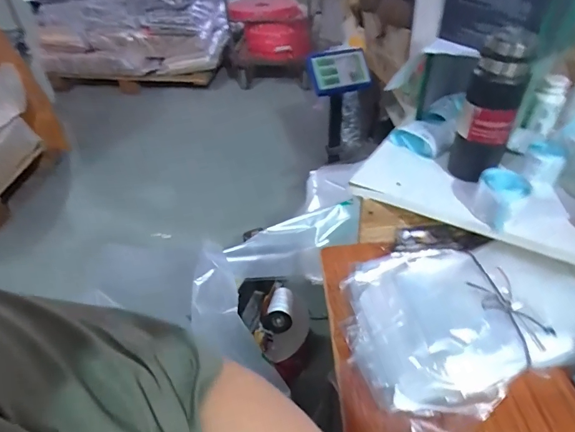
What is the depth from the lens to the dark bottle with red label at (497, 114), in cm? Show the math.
Edge pixels: (518, 28), (466, 182)
Physical span parallel to the image plane ≈ 24.6 cm
Span in pixels = √((518 − 466)² + (182 − 28)²) = 163 px
Focal length ≈ 390 px
Distance from the camera = focal length × physical span / span in pixels = 390 × 24.6 / 163 = 58.9 cm
